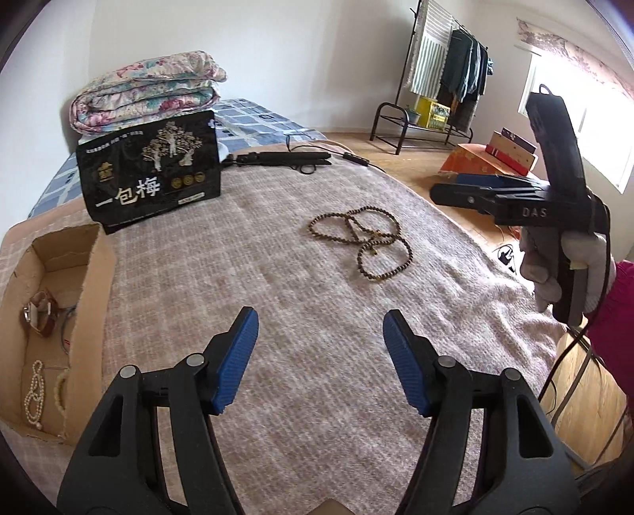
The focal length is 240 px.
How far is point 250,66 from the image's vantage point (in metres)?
1.218

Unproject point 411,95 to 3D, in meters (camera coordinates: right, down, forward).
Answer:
(0.842, -1.390, 1.770)

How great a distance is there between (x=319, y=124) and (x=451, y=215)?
1.286 meters

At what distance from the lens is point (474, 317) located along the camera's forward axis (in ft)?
0.890

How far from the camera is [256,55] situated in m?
1.181

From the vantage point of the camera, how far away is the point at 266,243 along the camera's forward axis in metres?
0.317

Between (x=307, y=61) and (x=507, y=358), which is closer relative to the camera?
(x=507, y=358)

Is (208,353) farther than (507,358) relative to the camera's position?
No

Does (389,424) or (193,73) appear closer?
(389,424)

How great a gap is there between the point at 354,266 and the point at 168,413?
0.268 metres

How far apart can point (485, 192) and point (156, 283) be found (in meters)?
0.332

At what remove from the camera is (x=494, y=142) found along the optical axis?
4.484 ft

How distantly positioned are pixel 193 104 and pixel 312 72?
1.048 meters

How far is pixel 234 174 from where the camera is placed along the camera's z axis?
0.448 m

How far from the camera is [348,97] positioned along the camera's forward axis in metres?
1.762

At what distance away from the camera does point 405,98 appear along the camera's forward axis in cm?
176.2

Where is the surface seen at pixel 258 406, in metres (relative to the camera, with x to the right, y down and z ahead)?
(-0.049, 0.131, 0.170)
